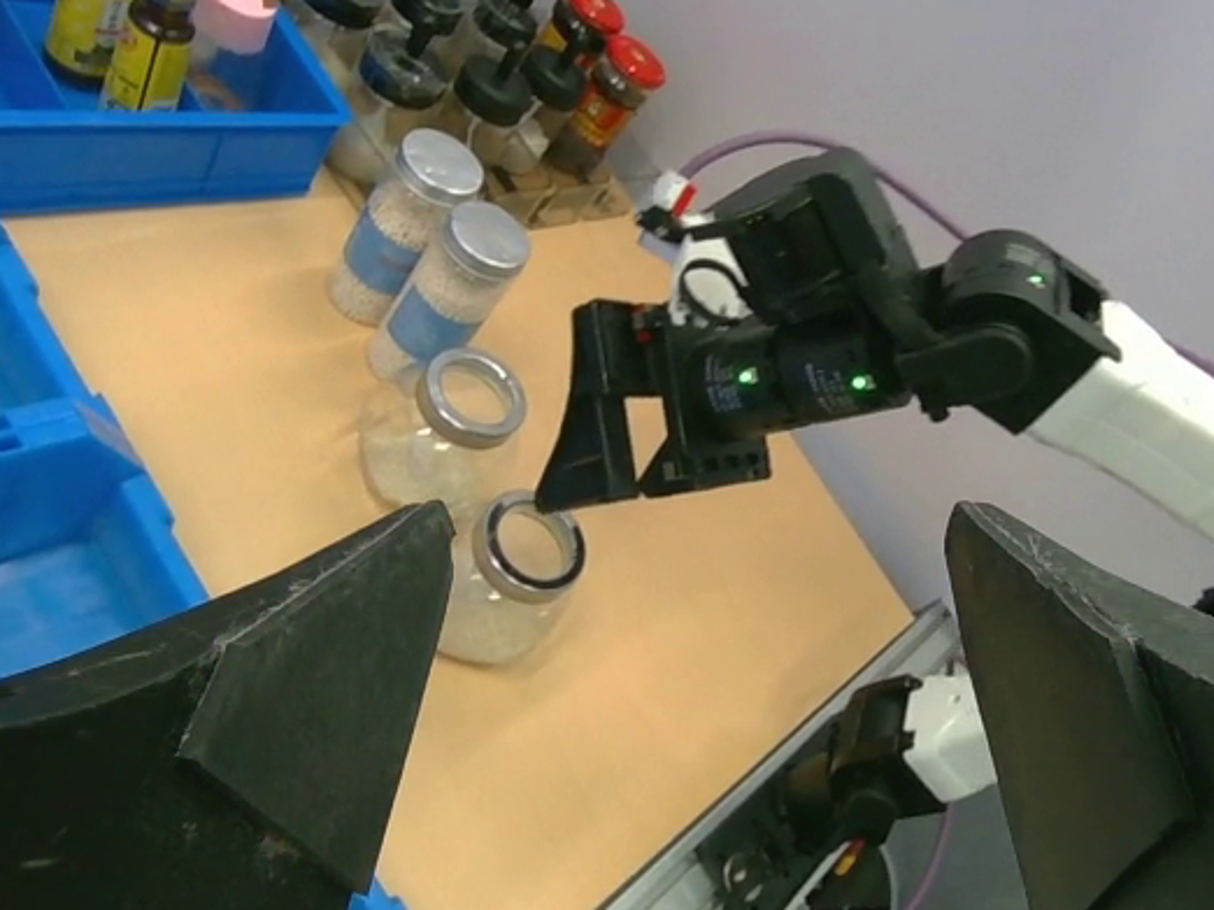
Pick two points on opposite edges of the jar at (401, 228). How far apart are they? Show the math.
Actual span ~ 4.8 cm
Edges: (368, 202), (425, 247)
Span in the image = sqrt((425 - 368)**2 + (247 - 202)**2) = 73 px
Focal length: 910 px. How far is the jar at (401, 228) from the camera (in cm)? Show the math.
Depth = focal length * actual span / span in the image = 910 * 4.8 / 73 = 59.8 cm
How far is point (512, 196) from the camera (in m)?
0.808
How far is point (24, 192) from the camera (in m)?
0.539
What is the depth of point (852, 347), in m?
0.402
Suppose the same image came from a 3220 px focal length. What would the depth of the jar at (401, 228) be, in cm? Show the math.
Depth = focal length * actual span / span in the image = 3220 * 4.8 / 73 = 211.7 cm
